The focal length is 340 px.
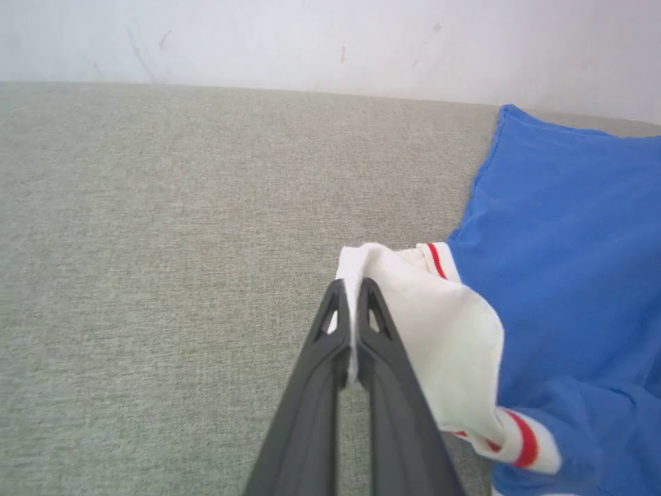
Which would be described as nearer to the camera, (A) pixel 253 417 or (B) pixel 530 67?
(A) pixel 253 417

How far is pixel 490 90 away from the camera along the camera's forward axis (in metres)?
0.528

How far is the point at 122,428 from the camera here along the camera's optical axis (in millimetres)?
151

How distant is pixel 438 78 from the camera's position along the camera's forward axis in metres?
0.509

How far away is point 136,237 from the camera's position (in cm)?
21.0

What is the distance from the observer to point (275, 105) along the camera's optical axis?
13.37 inches

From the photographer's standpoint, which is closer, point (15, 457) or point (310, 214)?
point (15, 457)

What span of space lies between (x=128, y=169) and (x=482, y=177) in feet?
0.878

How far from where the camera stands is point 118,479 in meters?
0.142

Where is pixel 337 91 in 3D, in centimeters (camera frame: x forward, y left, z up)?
(51.7, -0.9, 24.0)

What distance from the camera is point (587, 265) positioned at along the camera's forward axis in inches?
7.78

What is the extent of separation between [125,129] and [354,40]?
0.326 metres

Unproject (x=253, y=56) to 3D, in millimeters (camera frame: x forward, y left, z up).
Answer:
(472, 107, 264)

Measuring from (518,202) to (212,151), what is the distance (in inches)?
9.37

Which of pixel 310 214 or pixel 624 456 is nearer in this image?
pixel 624 456

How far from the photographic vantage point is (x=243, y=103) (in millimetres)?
336

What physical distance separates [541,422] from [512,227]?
0.136 metres

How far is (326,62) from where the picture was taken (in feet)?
1.581

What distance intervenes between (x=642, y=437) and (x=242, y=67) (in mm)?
553

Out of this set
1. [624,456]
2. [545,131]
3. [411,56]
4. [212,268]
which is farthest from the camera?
[411,56]

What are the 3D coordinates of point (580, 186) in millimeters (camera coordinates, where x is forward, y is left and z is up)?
(250, -199, 49)

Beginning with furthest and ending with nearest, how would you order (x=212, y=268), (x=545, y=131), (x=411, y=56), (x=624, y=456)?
(x=411, y=56), (x=545, y=131), (x=212, y=268), (x=624, y=456)

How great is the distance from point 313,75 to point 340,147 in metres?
0.266
